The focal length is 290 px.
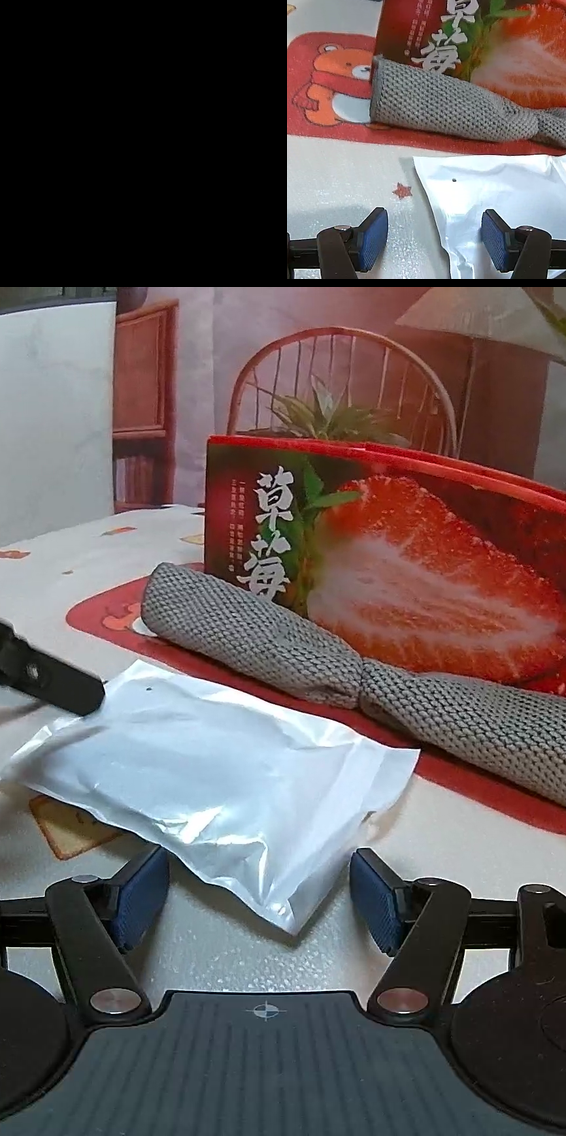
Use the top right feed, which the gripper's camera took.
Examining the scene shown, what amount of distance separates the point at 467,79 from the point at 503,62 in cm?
3.5

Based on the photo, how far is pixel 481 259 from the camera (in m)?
0.15

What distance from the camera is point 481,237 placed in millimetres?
162

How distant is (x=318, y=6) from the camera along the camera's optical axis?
0.36m

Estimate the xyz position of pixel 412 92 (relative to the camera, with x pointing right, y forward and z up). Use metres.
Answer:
(-0.010, 0.206, 0.034)

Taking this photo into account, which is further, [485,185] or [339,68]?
[339,68]

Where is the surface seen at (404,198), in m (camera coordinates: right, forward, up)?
(-0.013, 0.179, -0.037)

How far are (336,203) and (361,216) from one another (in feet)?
0.05

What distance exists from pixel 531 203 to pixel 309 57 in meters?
0.24

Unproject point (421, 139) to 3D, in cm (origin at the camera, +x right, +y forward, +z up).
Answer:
(-0.4, 22.2, 0.0)

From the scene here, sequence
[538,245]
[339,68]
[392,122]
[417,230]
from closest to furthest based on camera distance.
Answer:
[538,245] < [417,230] < [392,122] < [339,68]

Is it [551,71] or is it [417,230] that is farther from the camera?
[551,71]

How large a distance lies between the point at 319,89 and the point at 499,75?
0.16 metres

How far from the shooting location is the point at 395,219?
0.549ft

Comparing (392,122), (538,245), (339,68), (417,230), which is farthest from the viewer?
(339,68)

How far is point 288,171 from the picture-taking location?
0.17 metres

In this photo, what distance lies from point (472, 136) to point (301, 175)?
5.03 inches

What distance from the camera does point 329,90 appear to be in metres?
0.24

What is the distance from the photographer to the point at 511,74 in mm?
251

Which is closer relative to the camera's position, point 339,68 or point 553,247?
point 553,247

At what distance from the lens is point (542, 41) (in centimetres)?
22.8

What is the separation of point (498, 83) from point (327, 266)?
0.22m

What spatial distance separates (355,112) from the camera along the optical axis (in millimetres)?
226
